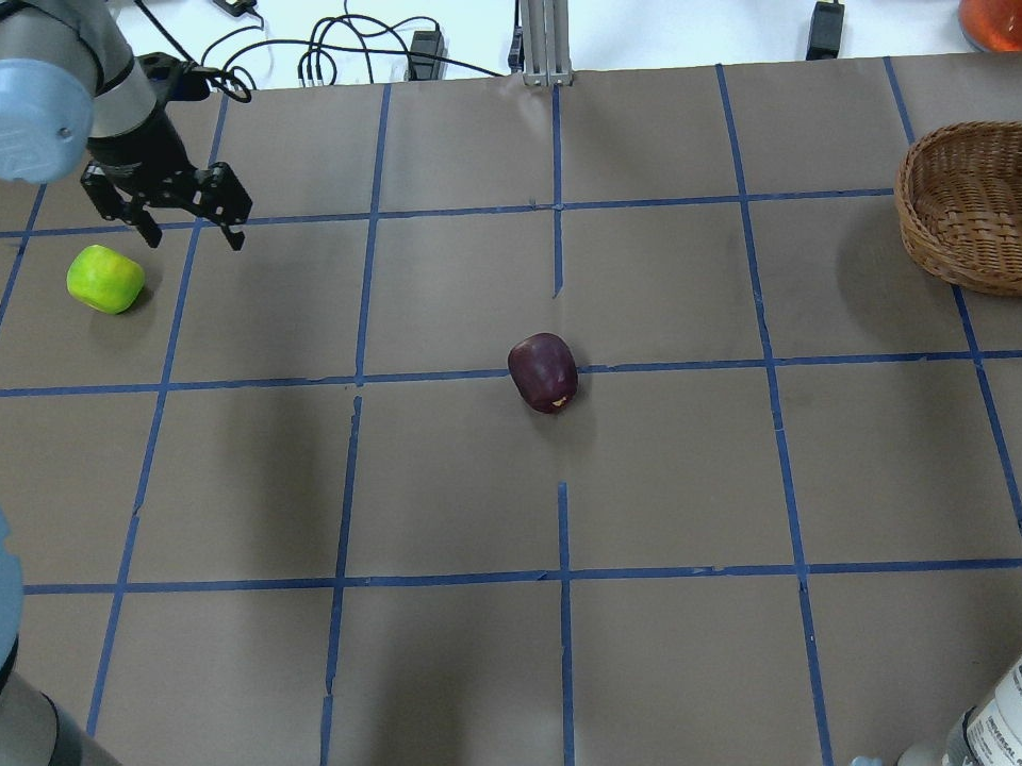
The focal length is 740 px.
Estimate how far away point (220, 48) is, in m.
1.25
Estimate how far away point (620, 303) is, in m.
0.92
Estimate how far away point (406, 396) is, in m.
0.88
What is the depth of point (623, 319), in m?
0.91
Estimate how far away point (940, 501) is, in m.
0.80
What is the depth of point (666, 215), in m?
0.96
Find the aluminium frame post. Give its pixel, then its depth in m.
(544, 23), 0.972 m
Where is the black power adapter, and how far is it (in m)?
(824, 37), 1.152 m
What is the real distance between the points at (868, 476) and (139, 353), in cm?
87.4
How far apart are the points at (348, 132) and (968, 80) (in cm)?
86.9
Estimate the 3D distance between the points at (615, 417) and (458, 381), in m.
0.19
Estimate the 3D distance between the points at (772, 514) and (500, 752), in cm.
36.9
